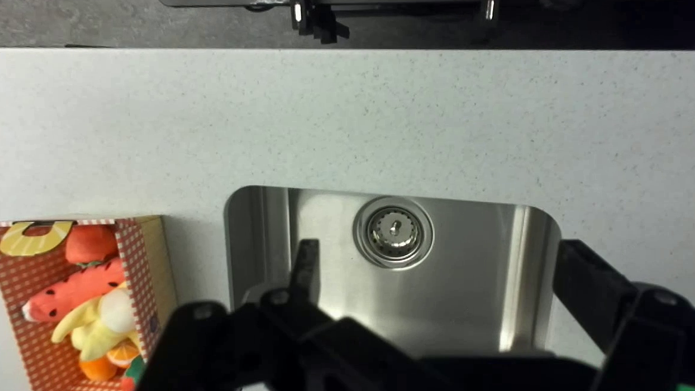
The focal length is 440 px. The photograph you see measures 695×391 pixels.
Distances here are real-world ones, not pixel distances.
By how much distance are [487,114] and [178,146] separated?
35.0cm

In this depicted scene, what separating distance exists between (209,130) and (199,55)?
0.081 meters

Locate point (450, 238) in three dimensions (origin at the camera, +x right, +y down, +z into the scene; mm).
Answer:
(150, 63, 634)

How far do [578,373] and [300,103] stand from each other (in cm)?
41.7

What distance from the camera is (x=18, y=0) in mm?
1485

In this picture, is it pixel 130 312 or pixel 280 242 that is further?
pixel 280 242

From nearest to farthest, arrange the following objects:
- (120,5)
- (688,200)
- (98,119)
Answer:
1. (688,200)
2. (98,119)
3. (120,5)

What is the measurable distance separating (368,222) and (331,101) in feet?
0.826

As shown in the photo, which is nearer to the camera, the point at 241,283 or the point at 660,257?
the point at 660,257

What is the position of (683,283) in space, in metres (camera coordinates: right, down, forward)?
(0.335, 0.088, 0.432)

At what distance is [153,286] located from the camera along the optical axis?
511mm

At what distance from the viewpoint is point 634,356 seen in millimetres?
86

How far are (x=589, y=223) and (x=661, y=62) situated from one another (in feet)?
0.522

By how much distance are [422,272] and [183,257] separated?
33.9 cm

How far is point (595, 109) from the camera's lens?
0.408 meters

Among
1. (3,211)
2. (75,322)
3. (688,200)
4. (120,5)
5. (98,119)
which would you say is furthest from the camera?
(120,5)

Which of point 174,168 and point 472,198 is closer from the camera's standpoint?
point 472,198

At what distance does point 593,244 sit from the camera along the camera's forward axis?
441 millimetres

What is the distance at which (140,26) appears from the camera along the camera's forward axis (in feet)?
4.561

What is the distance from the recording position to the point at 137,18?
1388mm

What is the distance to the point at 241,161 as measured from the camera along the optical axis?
50.5 cm

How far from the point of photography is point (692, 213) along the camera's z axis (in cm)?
41.3

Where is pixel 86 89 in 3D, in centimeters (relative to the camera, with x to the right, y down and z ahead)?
(-31.2, -12.7, 52.6)
